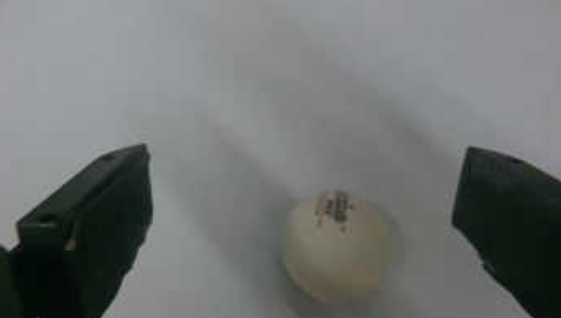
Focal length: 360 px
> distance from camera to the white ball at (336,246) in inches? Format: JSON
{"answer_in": 4.8}
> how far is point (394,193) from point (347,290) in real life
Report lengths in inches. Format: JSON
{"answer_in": 2.3}
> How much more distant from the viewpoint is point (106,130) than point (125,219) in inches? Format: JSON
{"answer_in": 3.9}
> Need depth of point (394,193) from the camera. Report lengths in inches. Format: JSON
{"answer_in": 6.5}
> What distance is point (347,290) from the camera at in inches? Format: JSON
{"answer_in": 4.9}
